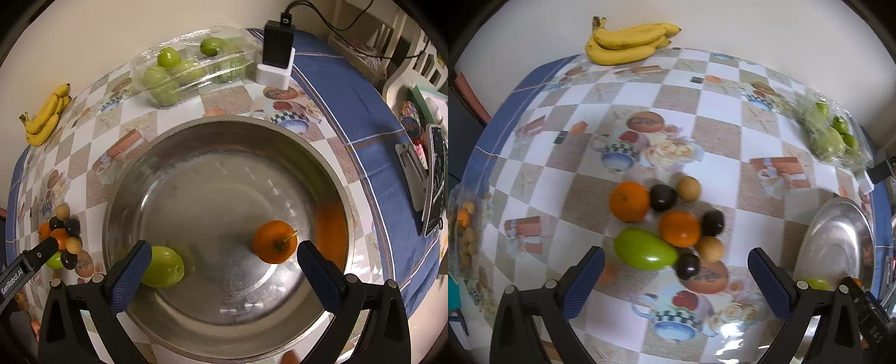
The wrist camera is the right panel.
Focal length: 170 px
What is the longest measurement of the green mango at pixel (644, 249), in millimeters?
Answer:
The physical length of the green mango at pixel (644, 249) comes to roughly 54 mm.
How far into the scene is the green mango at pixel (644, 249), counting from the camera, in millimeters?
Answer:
The camera sees the green mango at pixel (644, 249) at a depth of 136 mm.
